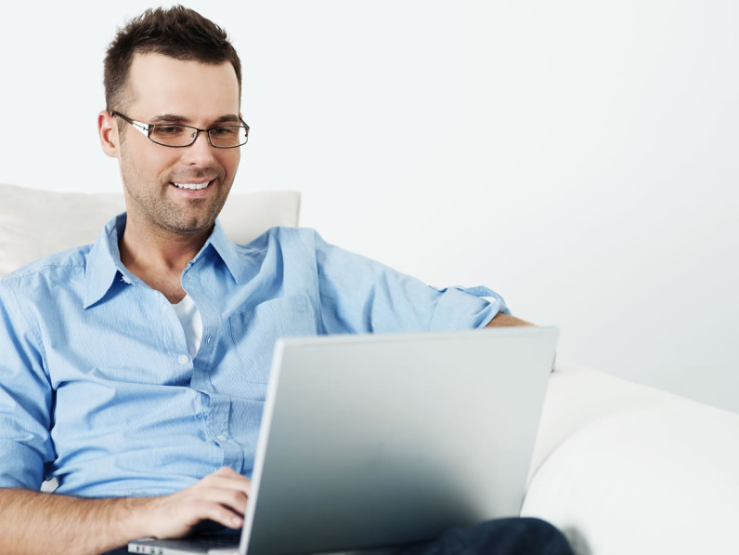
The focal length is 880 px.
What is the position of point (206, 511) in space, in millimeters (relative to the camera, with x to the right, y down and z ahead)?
(-192, 276, 1039)

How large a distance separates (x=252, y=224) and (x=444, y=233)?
109 centimetres

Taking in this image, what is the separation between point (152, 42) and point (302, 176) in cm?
124

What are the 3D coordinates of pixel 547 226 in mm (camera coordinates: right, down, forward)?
(585, -168, 2882)

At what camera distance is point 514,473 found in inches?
41.0

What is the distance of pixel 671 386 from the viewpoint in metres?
3.08

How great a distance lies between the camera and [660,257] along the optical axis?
2924 millimetres

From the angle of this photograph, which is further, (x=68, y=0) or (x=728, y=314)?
(x=728, y=314)

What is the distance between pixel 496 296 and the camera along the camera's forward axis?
1571 millimetres

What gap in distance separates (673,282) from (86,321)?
2106 millimetres

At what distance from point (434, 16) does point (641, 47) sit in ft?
2.26

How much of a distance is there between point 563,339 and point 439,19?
1.15m

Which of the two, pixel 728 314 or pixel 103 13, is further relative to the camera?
pixel 728 314

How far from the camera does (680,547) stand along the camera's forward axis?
3.27 feet

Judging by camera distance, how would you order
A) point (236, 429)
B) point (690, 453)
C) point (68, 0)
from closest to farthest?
point (690, 453) → point (236, 429) → point (68, 0)

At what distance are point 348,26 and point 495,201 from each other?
731 mm

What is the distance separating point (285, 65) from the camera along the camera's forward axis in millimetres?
2718

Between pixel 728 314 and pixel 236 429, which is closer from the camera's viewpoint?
pixel 236 429

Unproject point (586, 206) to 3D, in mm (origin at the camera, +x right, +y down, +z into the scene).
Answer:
(716, -233, 2892)

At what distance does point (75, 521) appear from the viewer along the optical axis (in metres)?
1.20

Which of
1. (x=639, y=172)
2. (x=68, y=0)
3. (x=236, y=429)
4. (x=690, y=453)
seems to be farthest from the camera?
(x=639, y=172)

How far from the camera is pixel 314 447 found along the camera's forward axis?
2.87 ft

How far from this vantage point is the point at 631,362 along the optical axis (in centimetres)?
304
